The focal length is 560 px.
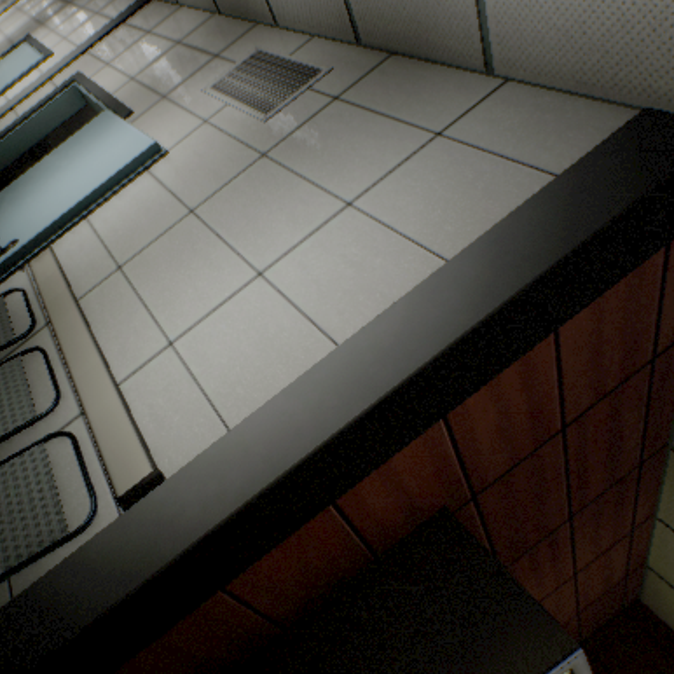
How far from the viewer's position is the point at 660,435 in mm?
3343

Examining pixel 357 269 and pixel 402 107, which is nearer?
pixel 357 269

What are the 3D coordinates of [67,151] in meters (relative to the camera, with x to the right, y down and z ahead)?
(-1.95, -1.32, 3.91)

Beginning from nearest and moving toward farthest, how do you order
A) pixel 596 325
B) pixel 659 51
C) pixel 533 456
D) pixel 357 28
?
pixel 659 51 → pixel 596 325 → pixel 533 456 → pixel 357 28

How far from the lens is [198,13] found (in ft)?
16.7

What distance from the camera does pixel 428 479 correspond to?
2236mm

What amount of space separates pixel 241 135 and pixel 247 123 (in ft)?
0.39

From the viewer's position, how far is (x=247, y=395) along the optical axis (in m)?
2.00

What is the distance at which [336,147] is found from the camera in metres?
2.85

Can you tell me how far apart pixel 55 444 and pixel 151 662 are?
0.96 metres

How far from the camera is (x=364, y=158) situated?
2.70 m

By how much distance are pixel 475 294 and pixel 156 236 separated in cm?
180

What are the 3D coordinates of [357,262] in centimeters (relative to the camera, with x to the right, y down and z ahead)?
(6, -28, 225)

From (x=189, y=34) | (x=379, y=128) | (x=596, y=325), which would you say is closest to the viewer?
(x=596, y=325)

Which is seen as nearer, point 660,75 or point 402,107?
point 660,75

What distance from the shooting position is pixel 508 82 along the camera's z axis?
266 cm

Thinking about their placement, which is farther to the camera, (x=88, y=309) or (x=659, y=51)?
(x=88, y=309)

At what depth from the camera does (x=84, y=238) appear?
325cm

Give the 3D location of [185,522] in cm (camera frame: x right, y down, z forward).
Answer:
(-49, 60, 169)

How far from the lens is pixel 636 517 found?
4.02 meters

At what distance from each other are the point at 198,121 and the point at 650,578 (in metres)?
5.09

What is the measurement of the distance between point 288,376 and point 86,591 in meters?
0.99

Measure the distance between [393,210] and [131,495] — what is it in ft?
4.94
